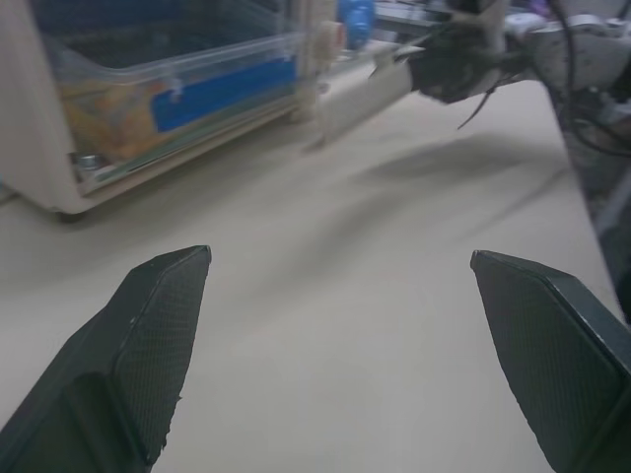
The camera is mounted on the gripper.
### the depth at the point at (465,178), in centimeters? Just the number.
34.0

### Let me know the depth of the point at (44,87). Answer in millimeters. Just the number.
196

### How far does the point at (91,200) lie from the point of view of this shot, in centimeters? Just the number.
24.3

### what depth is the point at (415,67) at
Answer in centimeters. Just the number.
30.7

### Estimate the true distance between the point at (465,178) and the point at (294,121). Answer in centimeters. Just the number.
17.7

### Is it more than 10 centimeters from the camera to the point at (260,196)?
Yes.

